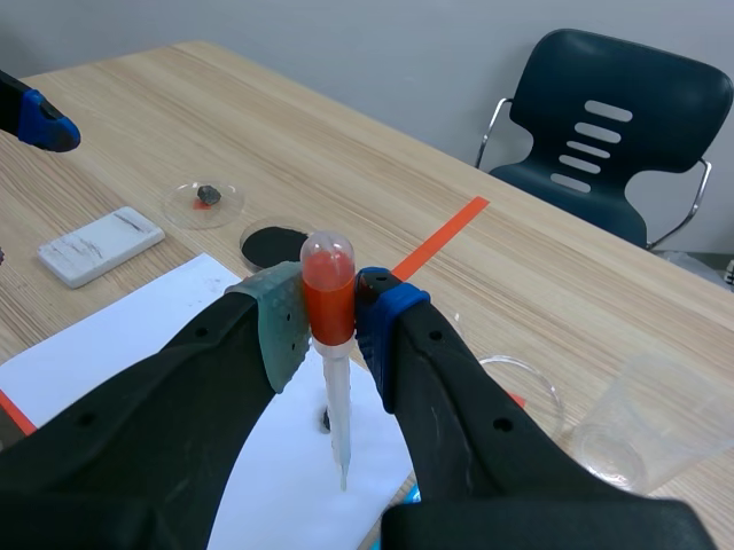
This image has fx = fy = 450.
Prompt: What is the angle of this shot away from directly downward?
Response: Approximately 45°.

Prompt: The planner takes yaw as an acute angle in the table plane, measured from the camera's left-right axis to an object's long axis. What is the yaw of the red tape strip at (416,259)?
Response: Approximately 52°.

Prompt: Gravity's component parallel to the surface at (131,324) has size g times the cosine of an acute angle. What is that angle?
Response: Approximately 90°.

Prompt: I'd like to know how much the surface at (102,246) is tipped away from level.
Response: Approximately 0°.

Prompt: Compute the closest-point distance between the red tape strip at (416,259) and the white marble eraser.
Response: Approximately 24.6 centimeters.

